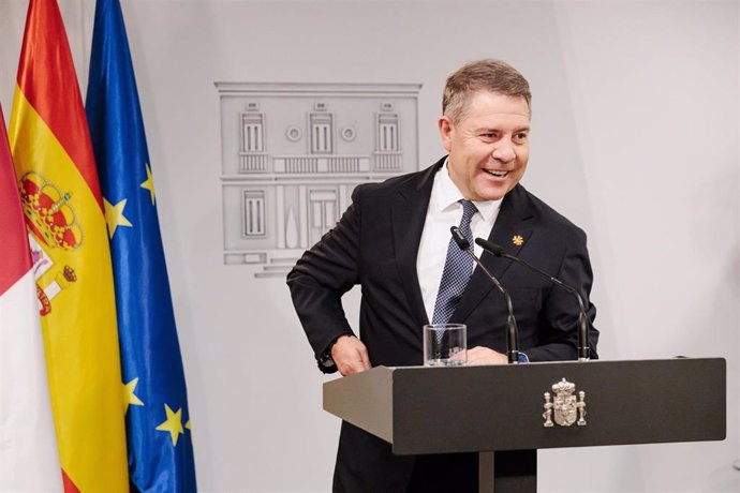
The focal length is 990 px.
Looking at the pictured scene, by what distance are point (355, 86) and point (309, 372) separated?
50.1 inches

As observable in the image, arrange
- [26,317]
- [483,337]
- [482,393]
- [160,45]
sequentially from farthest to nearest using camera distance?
[160,45], [26,317], [483,337], [482,393]

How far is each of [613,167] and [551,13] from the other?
30.0 inches

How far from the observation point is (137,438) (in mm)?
3605

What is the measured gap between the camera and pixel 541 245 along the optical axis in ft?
8.54

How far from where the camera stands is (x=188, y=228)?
4.23m

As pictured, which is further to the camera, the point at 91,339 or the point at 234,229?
the point at 234,229

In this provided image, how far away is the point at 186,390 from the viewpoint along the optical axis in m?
3.79

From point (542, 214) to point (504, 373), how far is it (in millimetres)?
940

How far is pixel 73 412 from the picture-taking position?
11.3 ft

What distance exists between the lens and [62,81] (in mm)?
3504

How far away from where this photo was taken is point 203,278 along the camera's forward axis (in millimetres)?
4238

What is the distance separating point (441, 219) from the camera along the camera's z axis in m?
2.73

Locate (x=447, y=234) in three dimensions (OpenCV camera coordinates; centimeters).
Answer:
(21, -3, 270)

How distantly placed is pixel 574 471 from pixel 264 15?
2.47 m

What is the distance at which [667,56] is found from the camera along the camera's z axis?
182 inches

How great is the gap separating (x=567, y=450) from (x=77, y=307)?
2.37 meters

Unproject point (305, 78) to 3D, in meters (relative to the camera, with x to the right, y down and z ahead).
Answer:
(-0.28, -0.73, 4.32)

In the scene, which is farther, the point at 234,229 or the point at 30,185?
the point at 234,229

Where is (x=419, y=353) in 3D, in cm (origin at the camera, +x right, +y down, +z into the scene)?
(13, 29, 265)

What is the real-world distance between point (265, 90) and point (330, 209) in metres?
0.59

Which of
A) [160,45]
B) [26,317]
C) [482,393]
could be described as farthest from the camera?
[160,45]

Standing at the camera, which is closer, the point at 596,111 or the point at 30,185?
the point at 30,185
